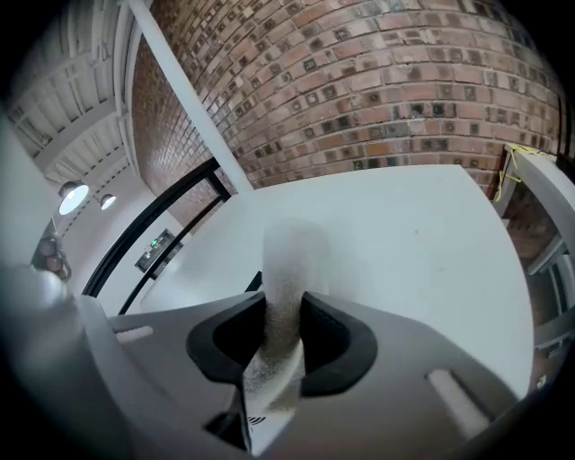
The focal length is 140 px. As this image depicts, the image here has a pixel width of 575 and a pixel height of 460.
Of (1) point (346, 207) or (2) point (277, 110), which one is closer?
(1) point (346, 207)

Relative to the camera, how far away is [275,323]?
90mm

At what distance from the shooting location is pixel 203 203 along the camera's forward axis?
157.8 cm

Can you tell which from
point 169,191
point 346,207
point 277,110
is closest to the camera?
point 346,207

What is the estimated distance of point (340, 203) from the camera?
0.259 metres

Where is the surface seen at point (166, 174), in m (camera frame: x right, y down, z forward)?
(-1.853, -0.786, 1.599)

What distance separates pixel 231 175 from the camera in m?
0.655

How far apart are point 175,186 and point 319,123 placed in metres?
0.783

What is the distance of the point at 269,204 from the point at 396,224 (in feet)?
1.019

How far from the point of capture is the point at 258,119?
55.2 cm

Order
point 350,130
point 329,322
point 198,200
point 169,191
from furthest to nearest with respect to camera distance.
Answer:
point 198,200, point 169,191, point 350,130, point 329,322

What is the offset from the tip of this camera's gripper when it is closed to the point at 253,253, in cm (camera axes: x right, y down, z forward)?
(-6.0, 0.3, 15.6)

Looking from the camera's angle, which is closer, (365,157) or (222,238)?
(222,238)

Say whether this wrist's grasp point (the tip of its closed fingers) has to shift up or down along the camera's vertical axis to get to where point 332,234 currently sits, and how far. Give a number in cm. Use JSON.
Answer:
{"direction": "up", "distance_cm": 4.0}

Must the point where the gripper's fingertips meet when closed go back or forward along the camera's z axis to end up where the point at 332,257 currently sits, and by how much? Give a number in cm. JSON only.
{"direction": "forward", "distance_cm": 7.7}

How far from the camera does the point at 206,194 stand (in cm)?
137.2

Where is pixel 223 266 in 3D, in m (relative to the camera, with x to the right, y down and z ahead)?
(-0.140, 0.089, 0.274)

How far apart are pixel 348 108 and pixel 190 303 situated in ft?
2.447

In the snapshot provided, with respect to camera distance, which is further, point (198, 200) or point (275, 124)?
point (198, 200)

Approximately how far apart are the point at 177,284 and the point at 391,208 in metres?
0.528

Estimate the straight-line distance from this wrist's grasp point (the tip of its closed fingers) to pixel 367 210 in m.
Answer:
0.198

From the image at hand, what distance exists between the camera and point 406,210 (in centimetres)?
17.5

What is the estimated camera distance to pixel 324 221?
0.795 ft

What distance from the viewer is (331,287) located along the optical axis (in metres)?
0.154

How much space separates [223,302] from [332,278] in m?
0.133

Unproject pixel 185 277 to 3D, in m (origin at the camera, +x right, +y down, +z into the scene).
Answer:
(-0.280, 0.142, 0.309)

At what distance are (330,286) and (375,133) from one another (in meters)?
0.561
